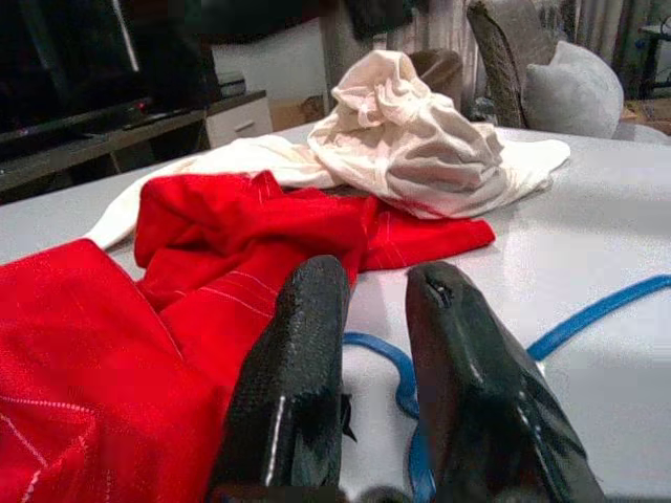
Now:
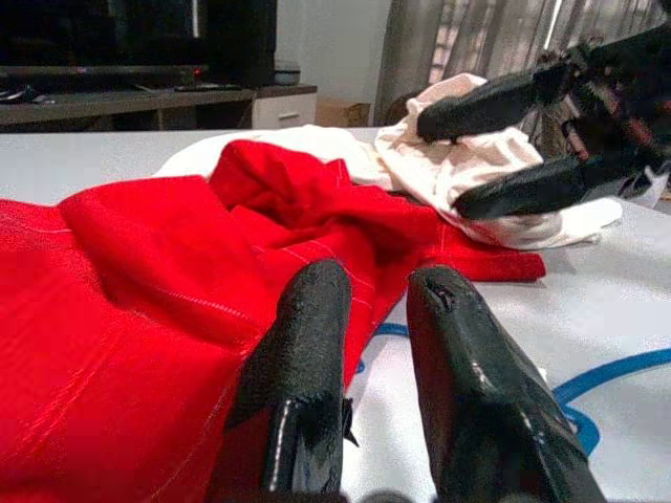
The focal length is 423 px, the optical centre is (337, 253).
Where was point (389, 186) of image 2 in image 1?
[330, 182]
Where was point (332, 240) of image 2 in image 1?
[255, 264]
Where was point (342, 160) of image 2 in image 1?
[268, 171]
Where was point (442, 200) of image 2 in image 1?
[383, 185]
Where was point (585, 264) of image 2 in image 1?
[538, 215]
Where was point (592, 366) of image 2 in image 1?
[549, 327]
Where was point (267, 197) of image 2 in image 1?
[194, 231]
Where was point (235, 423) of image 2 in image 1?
on the gripper
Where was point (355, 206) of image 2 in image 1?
[272, 223]
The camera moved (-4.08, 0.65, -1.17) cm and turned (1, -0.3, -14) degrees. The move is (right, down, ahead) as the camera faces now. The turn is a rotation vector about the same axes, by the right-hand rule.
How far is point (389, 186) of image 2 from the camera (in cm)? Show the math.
In image 1: (330, 182)
Lens distortion: small
With the camera's turn undone = (330, 182) rotated by (-1, 0.3, 14) degrees = (349, 190)
Shift in x = 349 − 389 = -40 px
Pixels from centre = 349 − 337 = 12 px
Depth = (focal length × move right − pixels from centre × move ahead) ÷ shift = (423 × (-4.08) − 12 × (-1.17)) ÷ (-40) = (-1725.84 − (-14.04)) ÷ (-40) = -1711.8 ÷ (-40) = 42.8 cm
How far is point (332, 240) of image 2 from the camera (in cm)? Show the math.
In image 1: (255, 264)
Lens distortion: small
With the camera's turn undone = (255, 264) rotated by (-1, 0.3, 14) degrees = (256, 251)
Shift in x = 256 − 332 = -76 px
Pixels from centre = 256 − 337 = -81 px
Depth = (focal length × move right − pixels from centre × move ahead) ÷ shift = (423 × (-4.08) − (-81) × (-1.17)) ÷ (-76) = (-1725.84 − 94.77) ÷ (-76) = -1820.61 ÷ (-76) = 24.0 cm
